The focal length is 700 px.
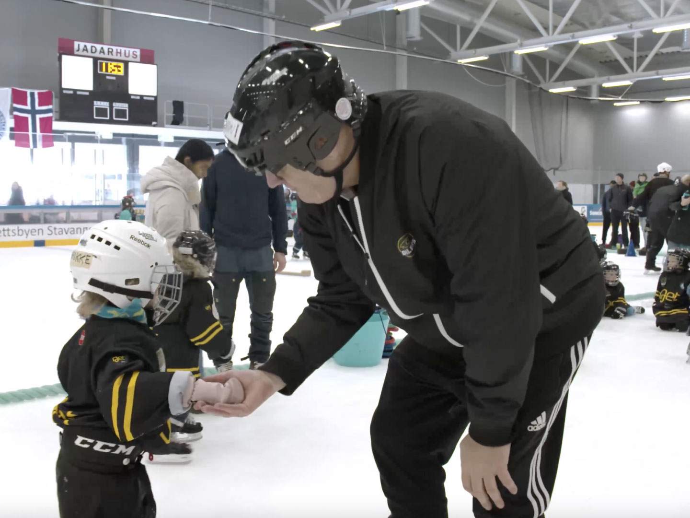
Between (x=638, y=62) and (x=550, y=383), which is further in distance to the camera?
(x=638, y=62)

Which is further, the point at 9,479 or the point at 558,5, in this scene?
the point at 558,5

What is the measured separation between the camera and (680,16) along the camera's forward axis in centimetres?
1599

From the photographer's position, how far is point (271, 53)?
126 cm

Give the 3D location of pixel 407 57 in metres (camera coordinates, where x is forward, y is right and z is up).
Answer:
(24.39, 2.16, 7.00)

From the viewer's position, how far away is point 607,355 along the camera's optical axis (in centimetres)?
538

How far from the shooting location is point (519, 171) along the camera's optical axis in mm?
1171

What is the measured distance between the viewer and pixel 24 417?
365cm

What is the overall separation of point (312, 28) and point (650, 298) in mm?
12860

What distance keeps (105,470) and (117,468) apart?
0.03 metres

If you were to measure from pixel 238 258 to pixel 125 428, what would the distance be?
2746 mm

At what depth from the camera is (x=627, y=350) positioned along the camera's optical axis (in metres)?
5.54

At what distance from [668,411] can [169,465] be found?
274cm

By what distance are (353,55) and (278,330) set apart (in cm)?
1873

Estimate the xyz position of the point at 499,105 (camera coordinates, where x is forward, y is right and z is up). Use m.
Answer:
(27.05, 5.89, 5.87)

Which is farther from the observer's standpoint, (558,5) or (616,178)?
(558,5)

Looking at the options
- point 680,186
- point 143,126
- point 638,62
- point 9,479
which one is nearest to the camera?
point 9,479

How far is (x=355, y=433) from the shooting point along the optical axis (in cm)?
351

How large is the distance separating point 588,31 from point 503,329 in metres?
18.4

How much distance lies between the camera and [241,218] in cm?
435

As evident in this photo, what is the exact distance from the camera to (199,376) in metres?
3.13

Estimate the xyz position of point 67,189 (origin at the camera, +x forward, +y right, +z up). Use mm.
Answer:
(16380, -6613, 1652)

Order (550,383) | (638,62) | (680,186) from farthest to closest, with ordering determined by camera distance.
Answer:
(638,62) → (680,186) → (550,383)
